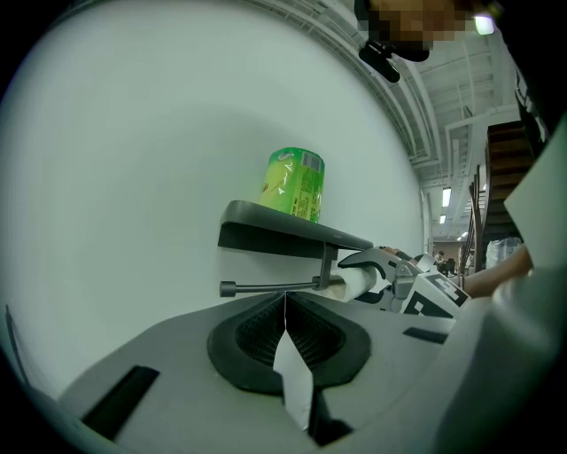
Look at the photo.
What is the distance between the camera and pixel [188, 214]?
16.6 cm
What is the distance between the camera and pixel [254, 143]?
21.8 cm
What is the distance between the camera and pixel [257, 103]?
22.1 cm
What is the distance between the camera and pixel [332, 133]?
34.1 cm
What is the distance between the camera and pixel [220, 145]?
18.7 cm
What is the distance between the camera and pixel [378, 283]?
46.7 cm
